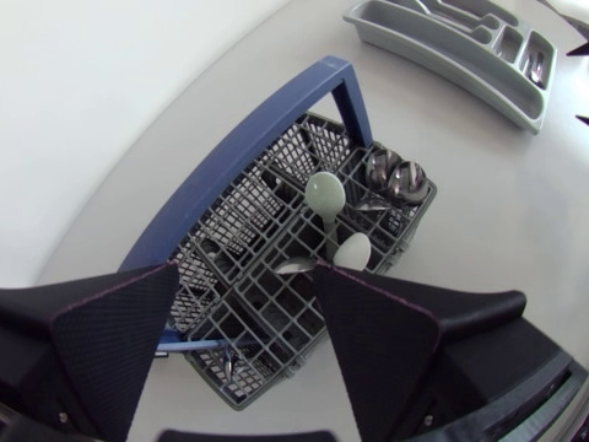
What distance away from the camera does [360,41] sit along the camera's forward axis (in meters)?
0.42

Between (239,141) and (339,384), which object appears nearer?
(239,141)

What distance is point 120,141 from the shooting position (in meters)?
0.48

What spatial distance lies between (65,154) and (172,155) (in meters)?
0.23

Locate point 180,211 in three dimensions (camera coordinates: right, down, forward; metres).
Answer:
(-0.050, -0.004, 0.116)

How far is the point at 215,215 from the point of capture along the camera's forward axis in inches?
8.92

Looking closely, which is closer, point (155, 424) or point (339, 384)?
point (339, 384)

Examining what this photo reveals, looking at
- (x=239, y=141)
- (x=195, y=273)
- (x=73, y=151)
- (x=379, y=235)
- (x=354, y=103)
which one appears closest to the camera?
(x=239, y=141)

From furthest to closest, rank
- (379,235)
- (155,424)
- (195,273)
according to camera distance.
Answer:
1. (155,424)
2. (195,273)
3. (379,235)

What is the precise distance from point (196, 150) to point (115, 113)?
0.682ft

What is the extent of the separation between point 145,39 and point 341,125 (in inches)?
17.18

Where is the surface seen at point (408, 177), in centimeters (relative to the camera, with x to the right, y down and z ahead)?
(7.6, -2.7, 17.2)

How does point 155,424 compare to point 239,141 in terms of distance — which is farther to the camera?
point 155,424

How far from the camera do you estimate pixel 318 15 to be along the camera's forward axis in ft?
1.57

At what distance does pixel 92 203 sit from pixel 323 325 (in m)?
0.54

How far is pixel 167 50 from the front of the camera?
43.1 cm

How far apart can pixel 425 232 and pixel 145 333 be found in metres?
0.29

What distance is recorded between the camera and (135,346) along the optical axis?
6.7cm

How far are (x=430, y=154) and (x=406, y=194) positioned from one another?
0.607ft

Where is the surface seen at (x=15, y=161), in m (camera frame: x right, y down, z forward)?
(-0.508, -0.102, 0.309)

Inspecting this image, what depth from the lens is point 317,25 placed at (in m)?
0.47

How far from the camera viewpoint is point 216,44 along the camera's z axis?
1.639 feet

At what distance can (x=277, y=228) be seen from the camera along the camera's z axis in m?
0.20
